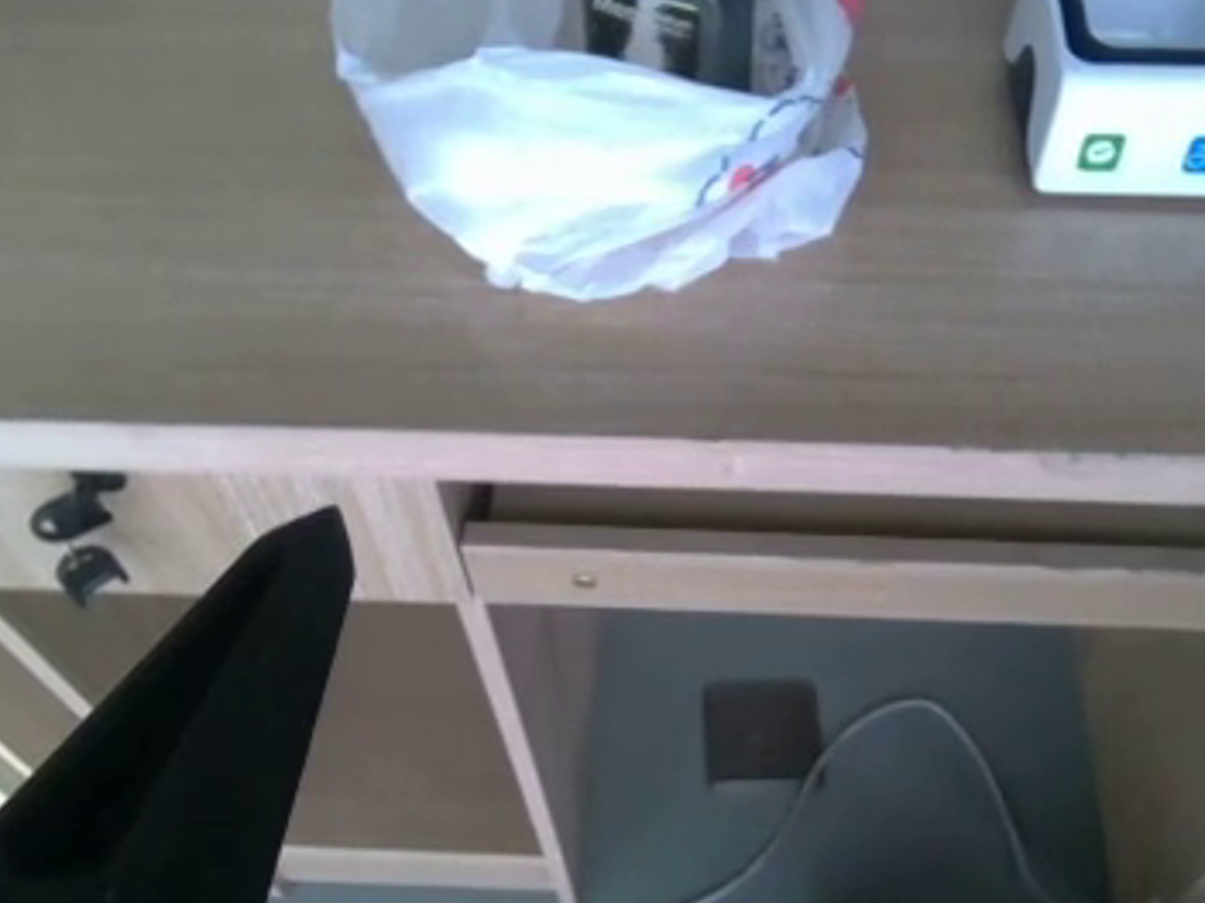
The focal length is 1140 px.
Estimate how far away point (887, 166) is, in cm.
51.0
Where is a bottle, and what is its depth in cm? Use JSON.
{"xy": [660, 22], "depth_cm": 42.4}
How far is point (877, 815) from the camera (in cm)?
106.9
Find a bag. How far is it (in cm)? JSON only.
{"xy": [609, 173], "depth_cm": 41.9}
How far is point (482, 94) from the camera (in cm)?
40.9
